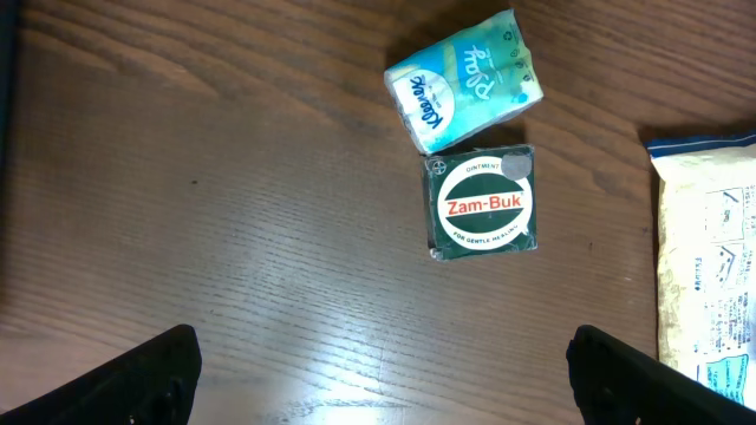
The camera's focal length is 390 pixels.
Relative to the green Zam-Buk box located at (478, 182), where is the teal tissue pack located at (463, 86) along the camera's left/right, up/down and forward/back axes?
left 1.3 cm, up 4.9 cm, back 2.0 cm

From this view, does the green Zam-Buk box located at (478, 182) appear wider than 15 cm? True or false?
false

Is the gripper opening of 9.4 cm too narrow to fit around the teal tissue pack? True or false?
false

